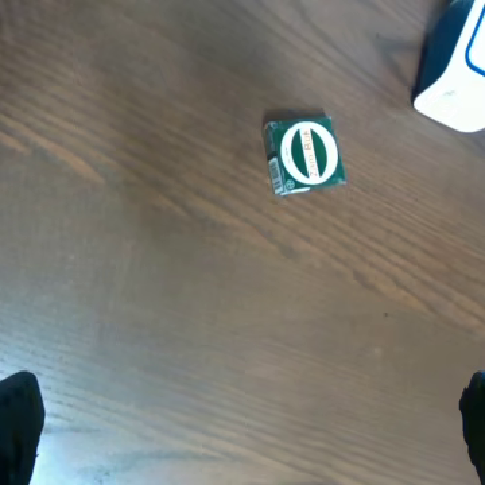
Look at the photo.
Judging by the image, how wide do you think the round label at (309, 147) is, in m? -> 0.055 meters
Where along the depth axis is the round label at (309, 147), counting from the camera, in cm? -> 39.2 centimeters
